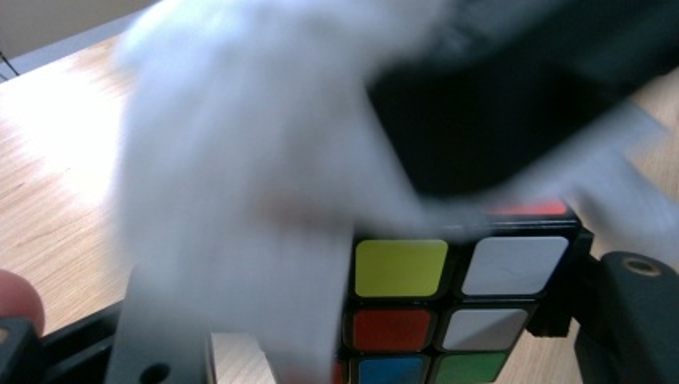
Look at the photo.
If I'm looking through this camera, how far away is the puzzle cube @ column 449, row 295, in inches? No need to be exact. Looks like 3 in.
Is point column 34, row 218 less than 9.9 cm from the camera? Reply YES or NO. NO
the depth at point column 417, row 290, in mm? Estimated at 68 mm.
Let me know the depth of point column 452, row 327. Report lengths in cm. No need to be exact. Estimated at 7 cm.
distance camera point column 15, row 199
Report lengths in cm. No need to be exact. 24 cm from the camera.
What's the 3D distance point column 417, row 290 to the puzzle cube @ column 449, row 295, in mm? I get 7 mm.
